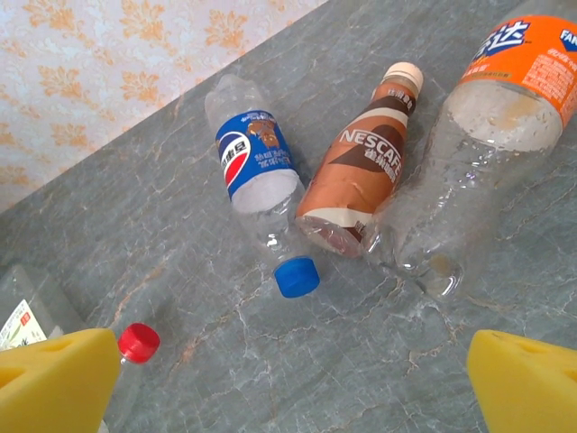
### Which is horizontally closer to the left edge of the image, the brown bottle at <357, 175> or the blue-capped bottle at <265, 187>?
the blue-capped bottle

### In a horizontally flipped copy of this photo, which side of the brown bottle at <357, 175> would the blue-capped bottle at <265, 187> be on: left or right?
right

